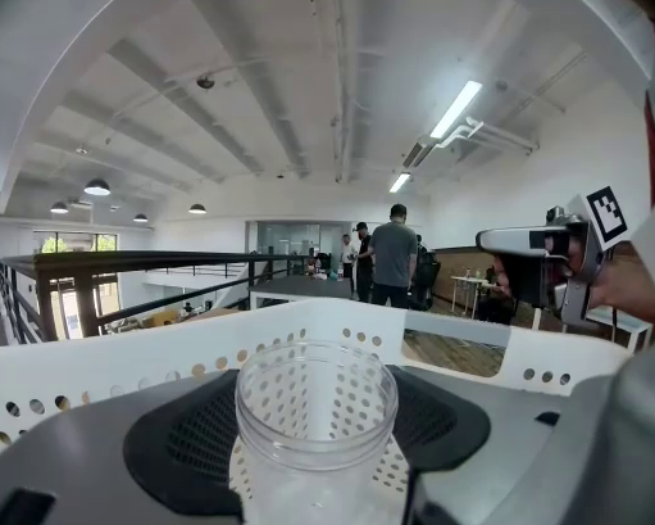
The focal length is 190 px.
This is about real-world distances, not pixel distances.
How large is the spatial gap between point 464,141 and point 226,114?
4610 millimetres

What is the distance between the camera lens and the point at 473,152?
10.226 ft

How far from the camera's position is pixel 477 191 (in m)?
3.661

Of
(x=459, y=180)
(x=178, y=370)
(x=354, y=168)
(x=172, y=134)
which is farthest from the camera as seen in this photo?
(x=354, y=168)

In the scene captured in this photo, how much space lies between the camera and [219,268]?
6.586m

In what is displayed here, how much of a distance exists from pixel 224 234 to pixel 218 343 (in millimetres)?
7232

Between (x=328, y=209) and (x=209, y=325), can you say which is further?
(x=328, y=209)

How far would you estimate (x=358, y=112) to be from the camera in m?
2.993

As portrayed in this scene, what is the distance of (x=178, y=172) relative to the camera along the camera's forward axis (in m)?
4.993

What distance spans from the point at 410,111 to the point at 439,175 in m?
2.227

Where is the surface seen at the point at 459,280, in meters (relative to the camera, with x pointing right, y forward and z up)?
(3.148, 4.174, -0.383)

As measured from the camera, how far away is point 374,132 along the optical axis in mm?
3570

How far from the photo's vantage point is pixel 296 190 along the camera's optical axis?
245.98 inches

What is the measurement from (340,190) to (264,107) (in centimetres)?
374.6

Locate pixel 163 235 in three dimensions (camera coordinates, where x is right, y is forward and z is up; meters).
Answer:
(-6.576, 6.304, 1.211)

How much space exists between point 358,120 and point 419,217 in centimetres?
401.2

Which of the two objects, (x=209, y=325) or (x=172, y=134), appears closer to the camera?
(x=209, y=325)

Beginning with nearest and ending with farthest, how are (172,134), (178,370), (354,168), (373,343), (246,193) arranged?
(178,370) < (373,343) < (172,134) < (354,168) < (246,193)

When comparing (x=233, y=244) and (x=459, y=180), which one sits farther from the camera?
(x=233, y=244)

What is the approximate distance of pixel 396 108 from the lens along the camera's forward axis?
2.762 metres

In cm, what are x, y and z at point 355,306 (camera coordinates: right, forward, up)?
(2.7, 17.9, -4.1)

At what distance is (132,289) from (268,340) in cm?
974.8

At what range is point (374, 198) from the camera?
20.393ft
